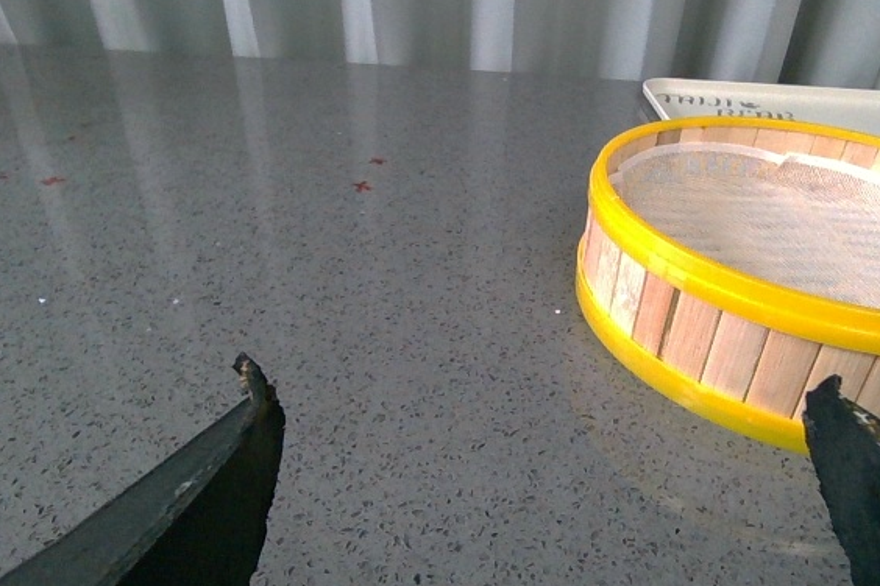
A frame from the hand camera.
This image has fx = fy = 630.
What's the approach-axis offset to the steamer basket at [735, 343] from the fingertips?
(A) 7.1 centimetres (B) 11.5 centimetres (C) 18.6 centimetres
B
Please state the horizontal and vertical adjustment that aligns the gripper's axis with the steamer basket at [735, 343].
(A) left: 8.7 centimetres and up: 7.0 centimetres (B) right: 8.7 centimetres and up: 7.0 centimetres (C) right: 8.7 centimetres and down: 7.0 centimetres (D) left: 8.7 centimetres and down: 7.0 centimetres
C
